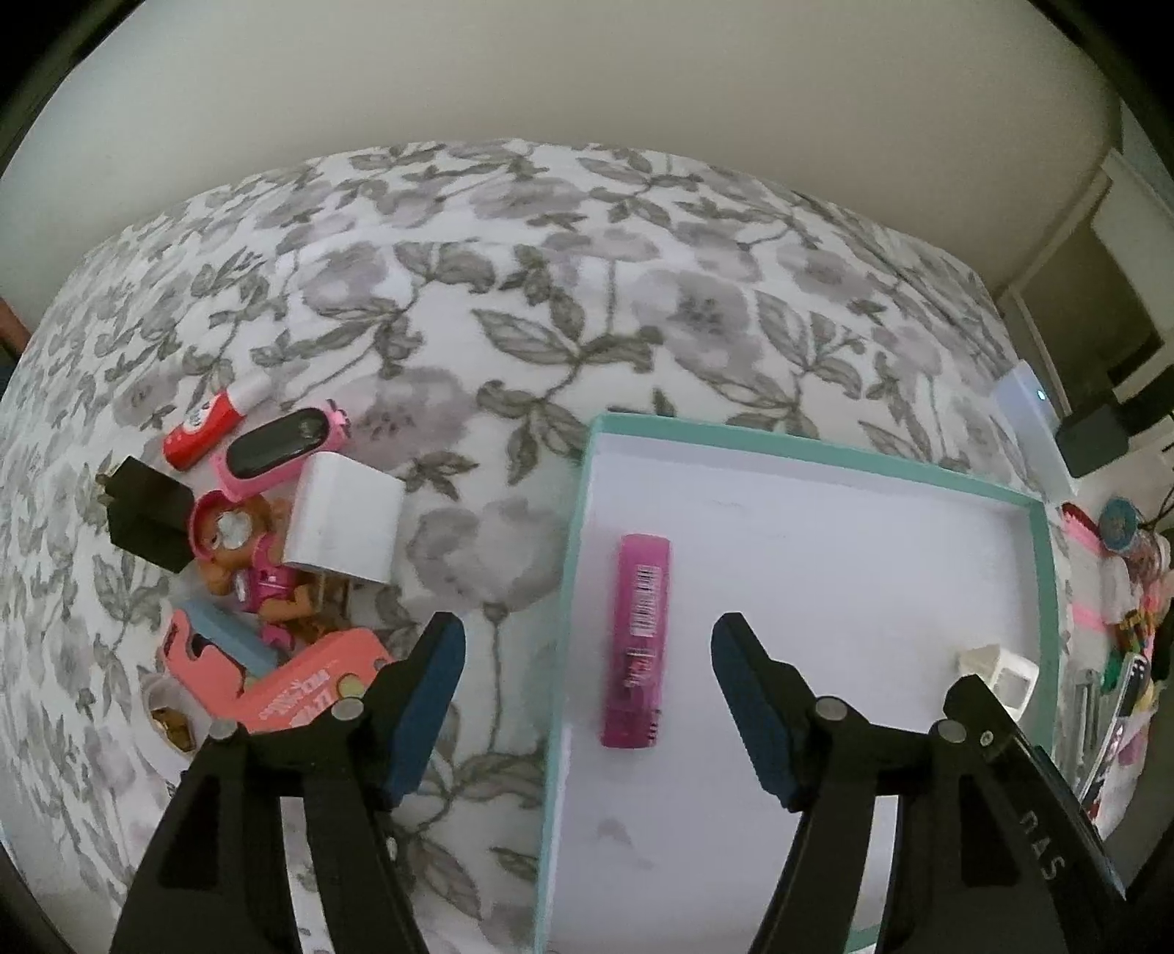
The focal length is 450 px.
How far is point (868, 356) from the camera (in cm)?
22.6
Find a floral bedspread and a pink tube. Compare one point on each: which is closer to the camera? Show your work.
Floral bedspread: pixel (513, 309), depth ≈ 22.3 cm
Pink tube: pixel (636, 641), depth ≈ 15.9 cm
Compare the depths: 15.9 < 22.3
Closer to the camera: pink tube
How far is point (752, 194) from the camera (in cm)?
28.3
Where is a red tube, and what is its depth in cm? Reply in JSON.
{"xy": [201, 434], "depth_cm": 17.2}
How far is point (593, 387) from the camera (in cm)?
20.8
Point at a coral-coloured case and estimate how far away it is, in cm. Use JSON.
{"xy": [308, 682], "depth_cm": 13.0}
